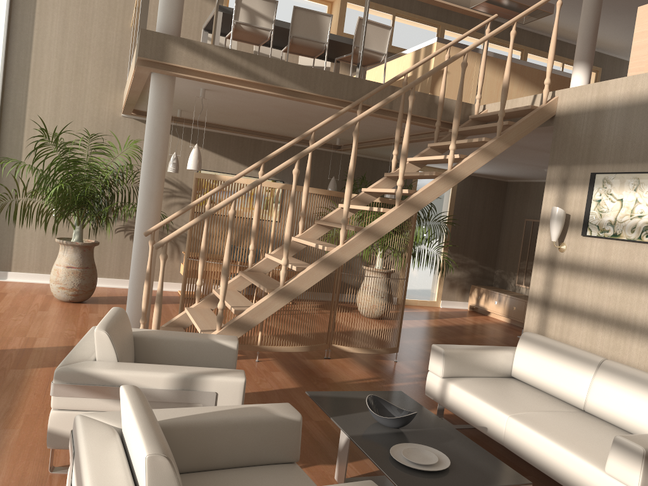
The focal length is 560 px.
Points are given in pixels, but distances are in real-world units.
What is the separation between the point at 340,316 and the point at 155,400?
5.25 m

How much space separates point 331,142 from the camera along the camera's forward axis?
8.57 metres

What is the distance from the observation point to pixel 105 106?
25.0 feet

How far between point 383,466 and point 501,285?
8007mm

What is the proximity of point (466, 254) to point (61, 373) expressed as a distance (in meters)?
8.33

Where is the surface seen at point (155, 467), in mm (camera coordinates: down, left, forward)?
(625, 469, 1560)

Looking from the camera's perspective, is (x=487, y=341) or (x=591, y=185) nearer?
(x=591, y=185)

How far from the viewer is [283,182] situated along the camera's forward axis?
8639 mm

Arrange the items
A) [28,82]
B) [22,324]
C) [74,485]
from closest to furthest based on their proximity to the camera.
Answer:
[74,485] < [22,324] < [28,82]

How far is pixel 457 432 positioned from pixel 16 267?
645 cm

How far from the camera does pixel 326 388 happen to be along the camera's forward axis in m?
4.62

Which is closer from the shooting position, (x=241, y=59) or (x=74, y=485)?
(x=74, y=485)

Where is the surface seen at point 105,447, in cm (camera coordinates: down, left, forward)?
(68, 73, 188)

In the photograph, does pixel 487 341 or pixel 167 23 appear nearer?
pixel 167 23

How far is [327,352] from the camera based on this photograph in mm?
5773

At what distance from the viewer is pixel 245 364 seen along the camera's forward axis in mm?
5013

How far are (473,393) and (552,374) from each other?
61 cm

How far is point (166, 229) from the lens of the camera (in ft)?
26.4

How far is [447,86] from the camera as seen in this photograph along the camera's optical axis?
6.70m

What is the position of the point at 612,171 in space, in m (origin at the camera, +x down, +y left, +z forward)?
(-0.53, -2.13, 4.14)

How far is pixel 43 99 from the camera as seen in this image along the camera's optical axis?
733 centimetres

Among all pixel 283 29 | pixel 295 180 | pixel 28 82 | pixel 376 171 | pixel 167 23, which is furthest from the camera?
pixel 376 171

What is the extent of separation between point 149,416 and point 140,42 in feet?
11.7
